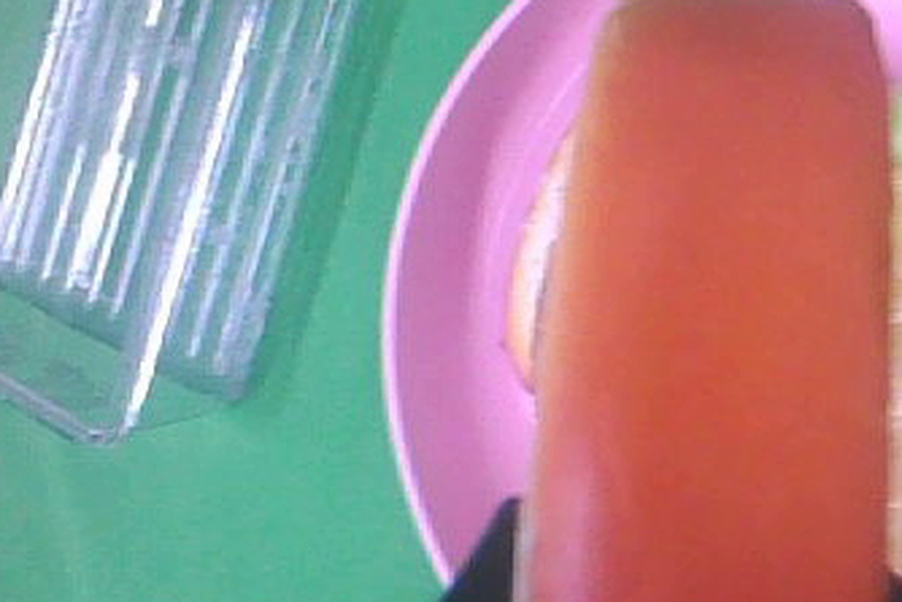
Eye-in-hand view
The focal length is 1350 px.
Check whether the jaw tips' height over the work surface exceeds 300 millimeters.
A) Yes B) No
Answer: B)
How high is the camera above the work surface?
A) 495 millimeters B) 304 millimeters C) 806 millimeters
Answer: B)
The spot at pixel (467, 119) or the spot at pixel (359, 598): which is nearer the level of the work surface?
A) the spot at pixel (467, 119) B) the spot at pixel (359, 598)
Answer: B)
